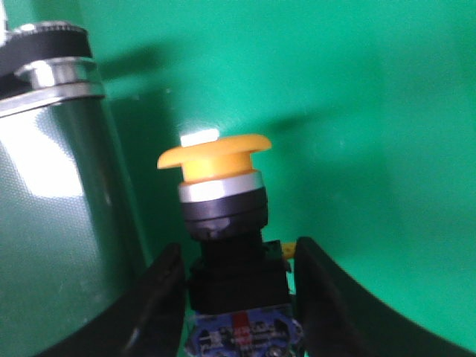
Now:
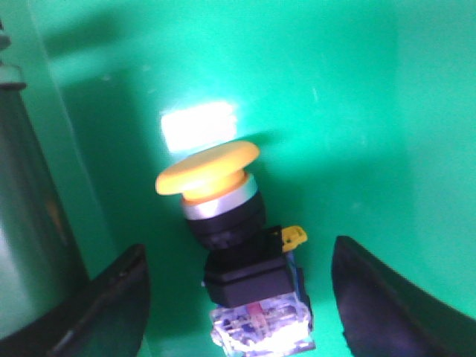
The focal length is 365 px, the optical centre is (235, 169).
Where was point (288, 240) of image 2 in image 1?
moved
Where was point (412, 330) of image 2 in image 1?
on the gripper
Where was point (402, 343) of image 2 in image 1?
on the gripper
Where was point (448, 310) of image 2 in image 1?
on the gripper
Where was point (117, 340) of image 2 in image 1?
on the gripper
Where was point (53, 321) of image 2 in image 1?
on the gripper
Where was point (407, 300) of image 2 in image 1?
on the gripper
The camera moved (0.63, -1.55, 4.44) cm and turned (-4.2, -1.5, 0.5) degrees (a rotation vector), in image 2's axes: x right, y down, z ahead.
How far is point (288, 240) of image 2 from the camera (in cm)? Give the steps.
Same point in image 1: it moved, so can't triangulate
Depth by eye ≈ 13.7 cm
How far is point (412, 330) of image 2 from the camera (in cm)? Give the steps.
Same point in image 1: it moves with the camera, so can't triangulate
Depth by eye ≈ 6.8 cm
